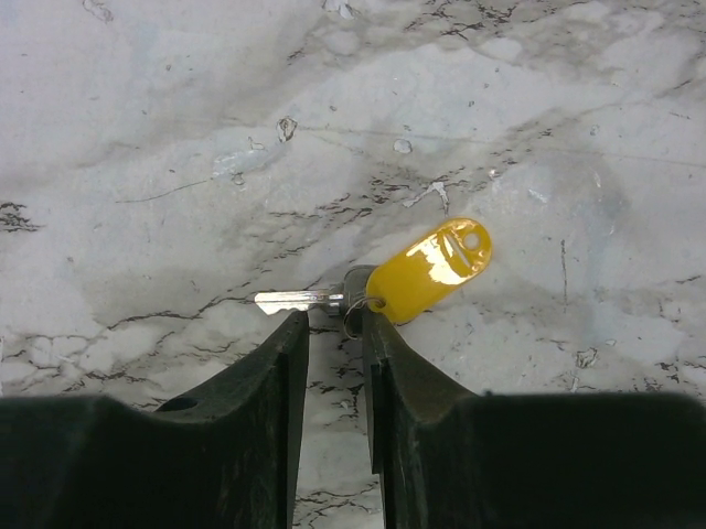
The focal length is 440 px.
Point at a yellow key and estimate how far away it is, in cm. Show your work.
Position in the image: (452, 254)
Endpoints: (412, 245), (446, 295)
Size in pixels = sqrt((446 - 412)**2 + (295 - 245)**2) = 60 px
Real size ~ 2.2 cm
Distance = focal length * real size / size in pixels = 440 * 2.2 / 60 = 16.1 cm
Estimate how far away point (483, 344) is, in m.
0.161
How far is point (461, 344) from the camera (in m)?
0.161
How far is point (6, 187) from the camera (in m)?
0.162
